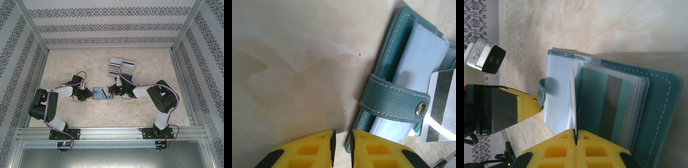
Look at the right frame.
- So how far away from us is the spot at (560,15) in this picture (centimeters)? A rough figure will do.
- 17 cm.
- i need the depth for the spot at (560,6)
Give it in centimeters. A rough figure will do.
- 17 cm.
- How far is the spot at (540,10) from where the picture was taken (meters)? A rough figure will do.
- 0.21 m.
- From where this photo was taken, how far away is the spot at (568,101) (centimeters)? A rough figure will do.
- 14 cm.
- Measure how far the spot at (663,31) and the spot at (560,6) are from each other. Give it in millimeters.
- 128 mm.
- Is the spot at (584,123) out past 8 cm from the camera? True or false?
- True.
